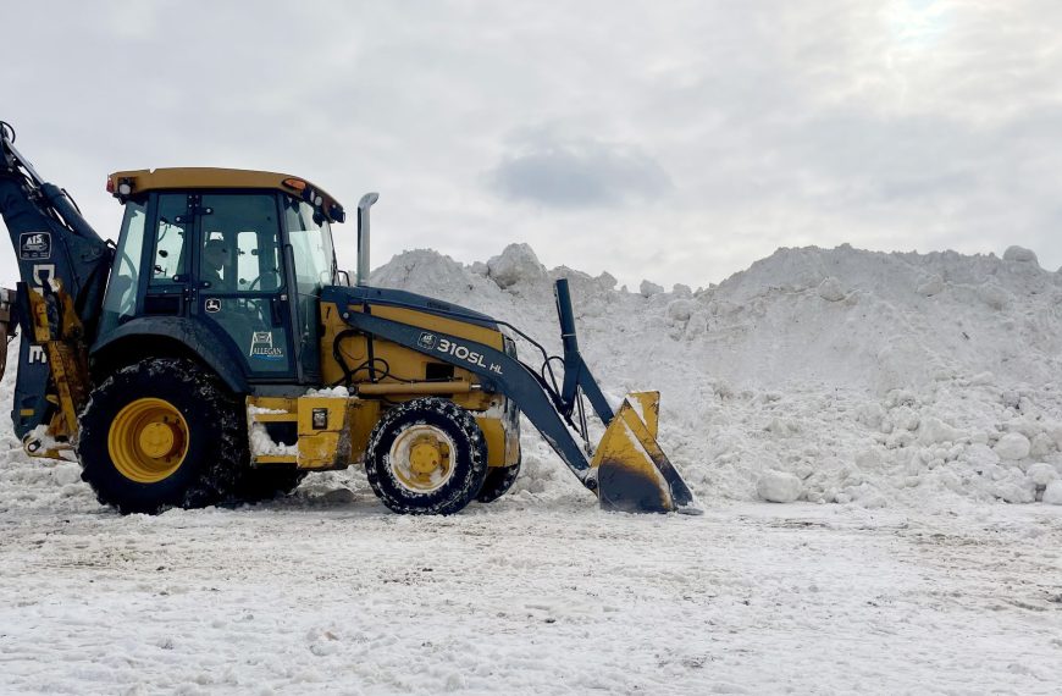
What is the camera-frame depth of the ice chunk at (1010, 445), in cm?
920.3
